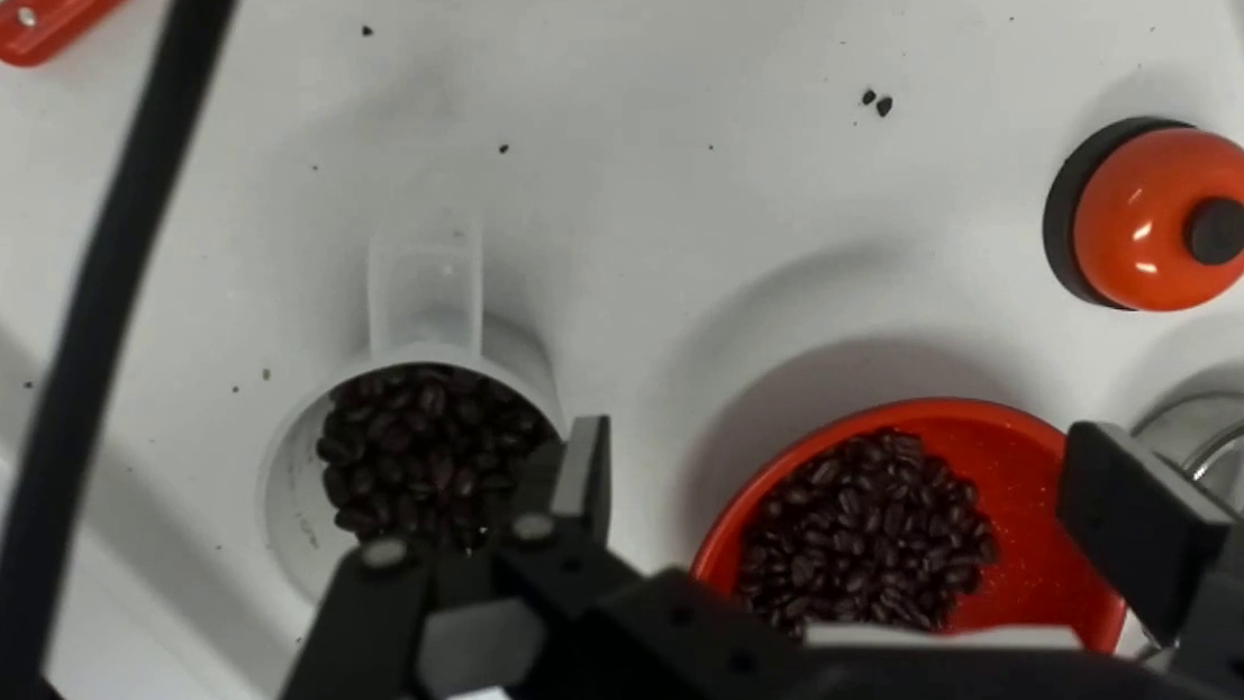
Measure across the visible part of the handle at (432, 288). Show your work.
Real size ≈ 3.8 cm
Endpoints: (368, 288), (481, 288)
Size in the image = 481 - 368 = 113 px
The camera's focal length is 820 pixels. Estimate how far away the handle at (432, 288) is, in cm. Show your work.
Depth = focal length · real size / size in the image = 820 · 3.8 / 113 = 27.6 cm
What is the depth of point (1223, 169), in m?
0.268
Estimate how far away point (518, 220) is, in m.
0.281
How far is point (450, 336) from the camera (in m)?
0.287
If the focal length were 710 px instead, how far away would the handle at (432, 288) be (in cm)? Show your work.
Depth = focal length · real size / size in the image = 710 · 3.8 / 113 = 23.9 cm
